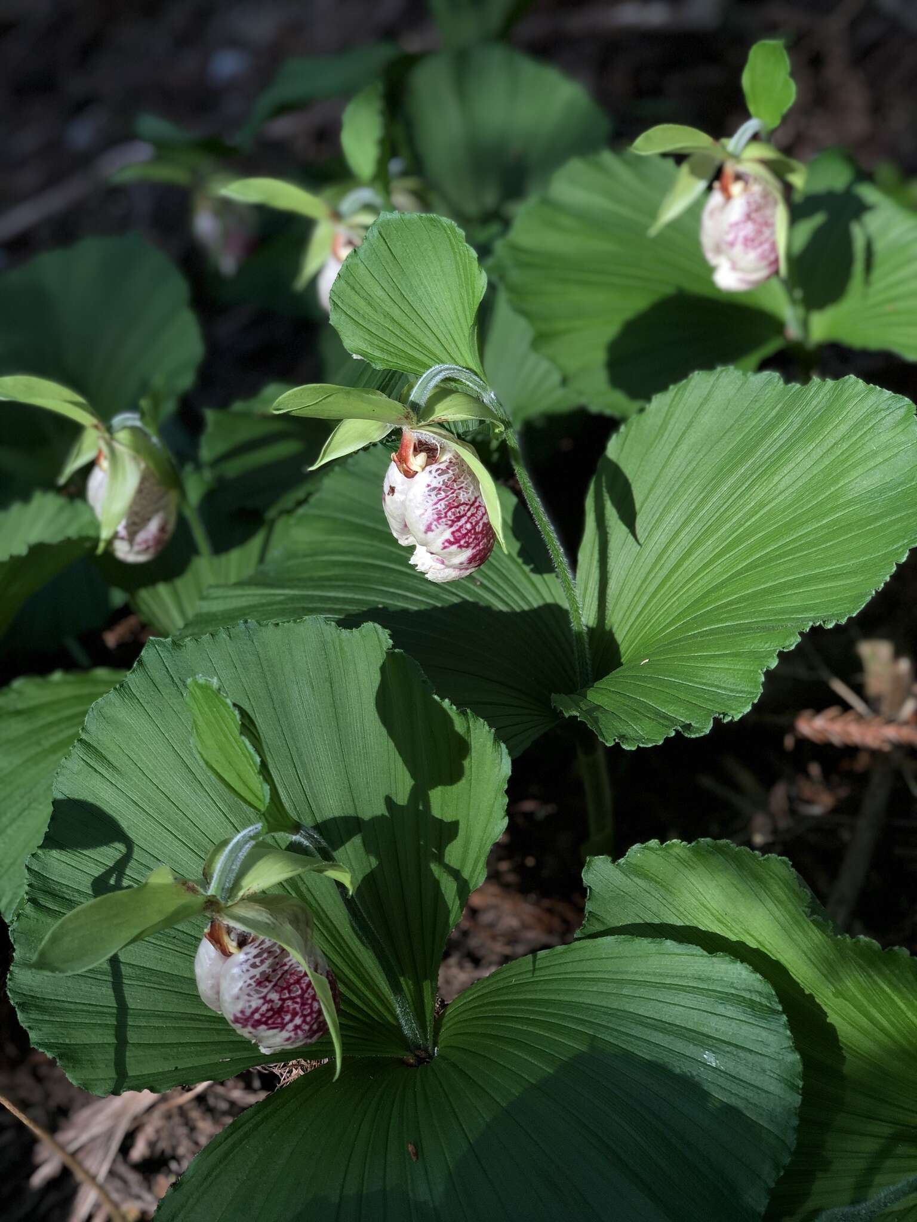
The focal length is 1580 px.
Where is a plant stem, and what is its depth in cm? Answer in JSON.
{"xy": [555, 560], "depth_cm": 50.7}
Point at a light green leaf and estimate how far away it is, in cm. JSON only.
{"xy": [176, 812], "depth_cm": 47.9}
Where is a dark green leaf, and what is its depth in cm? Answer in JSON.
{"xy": [537, 1104], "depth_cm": 43.3}
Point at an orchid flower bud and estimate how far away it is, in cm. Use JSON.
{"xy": [437, 508], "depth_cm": 46.7}
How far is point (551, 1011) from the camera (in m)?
0.457
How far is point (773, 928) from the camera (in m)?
0.463
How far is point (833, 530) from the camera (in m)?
0.485
